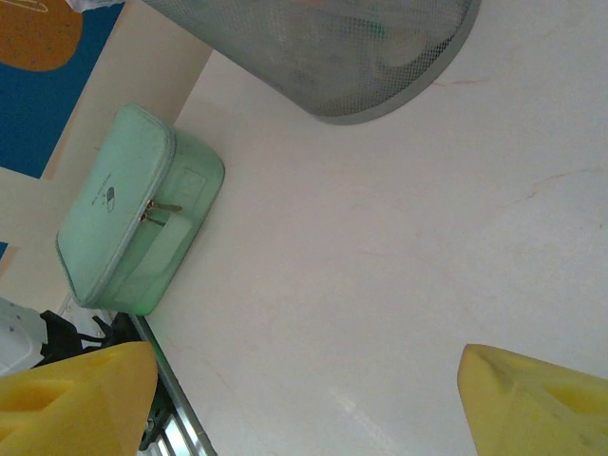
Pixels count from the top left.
Is the green pouch less than 40 in away from the gripper tips or not?
(a) No (b) Yes
(b)
